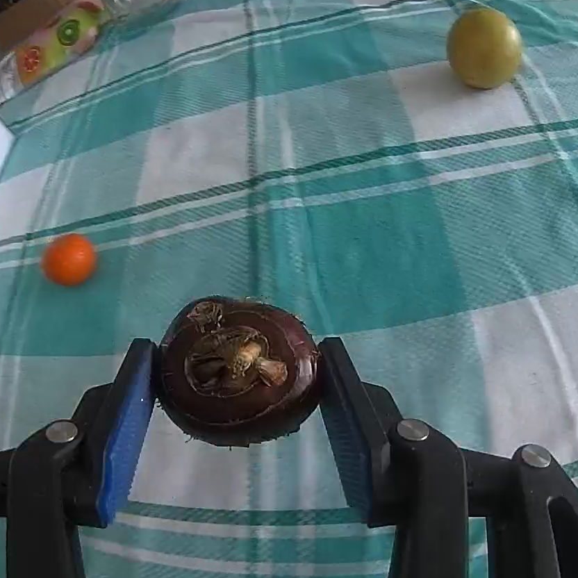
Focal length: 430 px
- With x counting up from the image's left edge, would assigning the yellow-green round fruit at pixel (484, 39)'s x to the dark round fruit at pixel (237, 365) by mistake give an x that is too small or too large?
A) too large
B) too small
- A)
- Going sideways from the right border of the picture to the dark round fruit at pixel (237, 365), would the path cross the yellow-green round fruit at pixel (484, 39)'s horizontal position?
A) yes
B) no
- A)
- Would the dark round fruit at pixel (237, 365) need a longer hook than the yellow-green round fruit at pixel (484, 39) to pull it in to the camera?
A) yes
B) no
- B)
